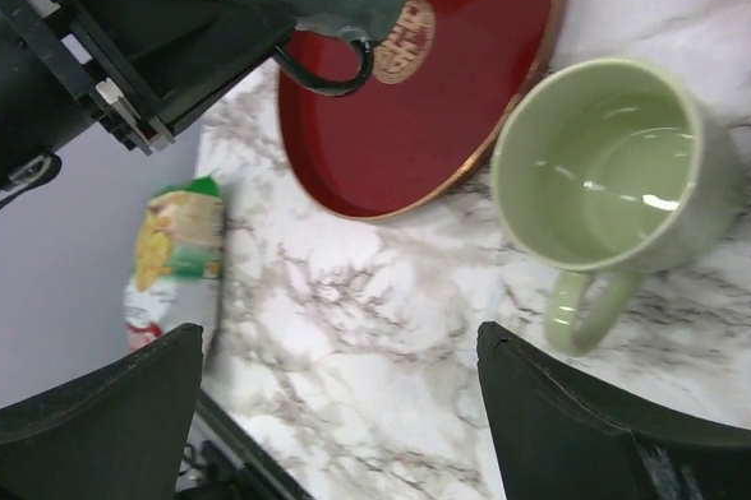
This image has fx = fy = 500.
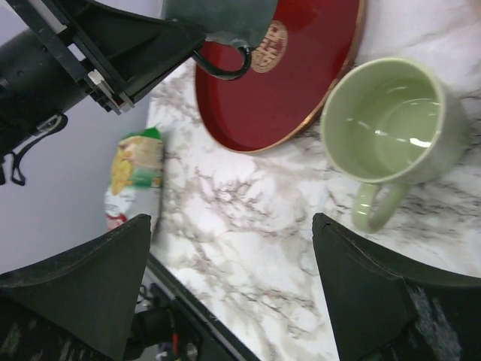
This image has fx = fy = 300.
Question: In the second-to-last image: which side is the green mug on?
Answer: right

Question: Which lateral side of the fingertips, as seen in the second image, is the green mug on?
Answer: right

